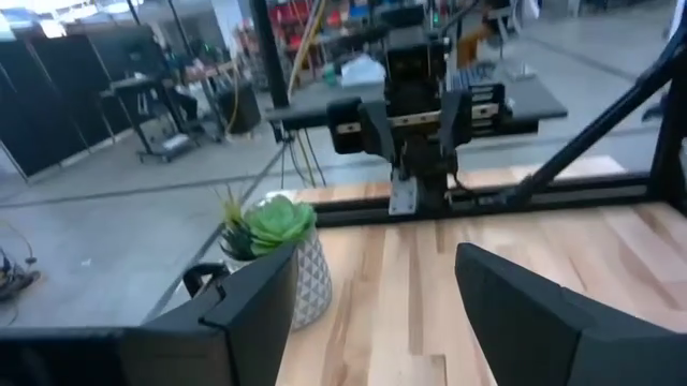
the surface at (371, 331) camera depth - 18.4 inches
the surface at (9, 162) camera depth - 145.5 inches
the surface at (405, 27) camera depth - 14.1 inches
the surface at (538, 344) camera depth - 2.7 inches
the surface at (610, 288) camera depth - 17.5 inches
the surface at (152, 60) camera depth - 165.0 inches
